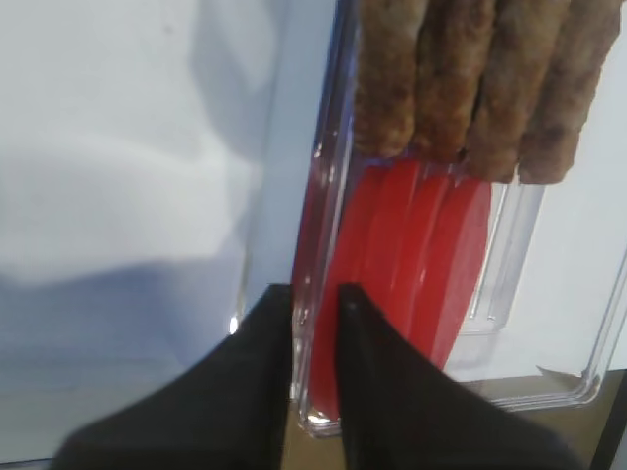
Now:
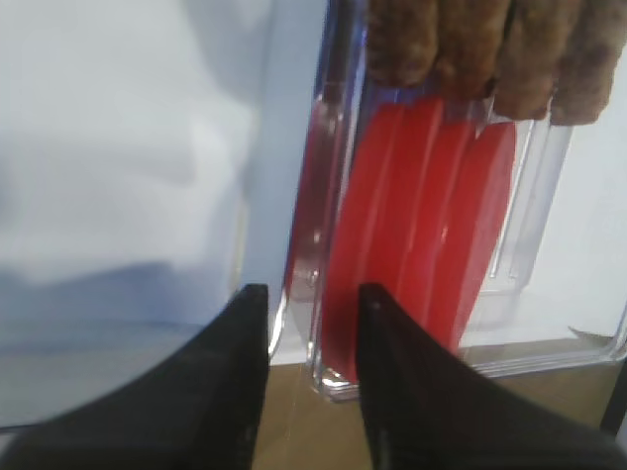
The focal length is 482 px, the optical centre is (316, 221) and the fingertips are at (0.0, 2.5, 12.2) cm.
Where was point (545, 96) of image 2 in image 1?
[511, 165]
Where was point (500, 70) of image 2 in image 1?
[470, 144]
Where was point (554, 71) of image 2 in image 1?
[517, 146]
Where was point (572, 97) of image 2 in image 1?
[536, 164]
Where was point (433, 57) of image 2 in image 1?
[410, 137]
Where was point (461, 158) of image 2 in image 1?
[437, 211]
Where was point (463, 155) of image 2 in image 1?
[439, 209]
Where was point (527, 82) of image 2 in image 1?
[494, 154]
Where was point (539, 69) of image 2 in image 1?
[504, 145]
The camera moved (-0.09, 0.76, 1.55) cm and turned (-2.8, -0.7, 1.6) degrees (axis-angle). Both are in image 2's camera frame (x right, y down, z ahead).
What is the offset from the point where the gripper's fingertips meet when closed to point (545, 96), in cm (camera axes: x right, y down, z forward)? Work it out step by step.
In image 1: (511, 165)
Lens distortion: small
Corrected for the turn = (511, 165) rotated by (2.8, 0.7, -1.6) degrees = (517, 135)
Parallax in y = 135 - 96 = 39 px
Pixels from centre = 135 - 221 = -86 px
Depth = (focal length * move down - pixels from centre * move ahead) / parallax = (482 * 0.76 - (-86) * 1.55) / 39 = (366.32 - (-133.3)) / 39 = 499.62 / 39 = 12.8 cm
Right of the camera = (x - centre x) * depth / focal length = (545 - 316) * 12.8 / 482 = 6.1 cm
Down from the camera = (y - centre y) * depth / focal length = (96 - 221) * 12.8 / 482 = -3.3 cm
From the fingertips = (right, down, depth) - fingertips = (6.1, -3.3, 12.8) - (0.0, 2.5, 12.2) = (6.1, -5.8, 0.6) cm
Would closing now pinch that exact spot? no
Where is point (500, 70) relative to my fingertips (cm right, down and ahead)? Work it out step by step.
In image 1: (470, 144)
Lens distortion: small
Corrected for the turn = (470, 144) rotated by (2.8, 0.7, -1.6) degrees = (475, 115)
Parallax in y = 115 - 70 = 45 px
Pixels from centre = 115 - 221 = -106 px
Depth = (focal length * move down - pixels from centre * move ahead) / parallax = (482 * 0.76 - (-106) * 1.55) / 45 = (366.32 - (-164.3)) / 45 = 530.62 / 45 = 11.8 cm
Right of the camera = (x - centre x) * depth / focal length = (500 - 316) * 11.8 / 482 = 4.5 cm
Down from the camera = (y - centre y) * depth / focal length = (70 - 221) * 11.8 / 482 = -3.7 cm
From the fingertips = (right, down, depth) - fingertips = (4.5, -3.7, 11.8) - (0.0, 2.5, 12.2) = (4.5, -6.2, -0.4) cm
Would closing now pinch that exact spot? no
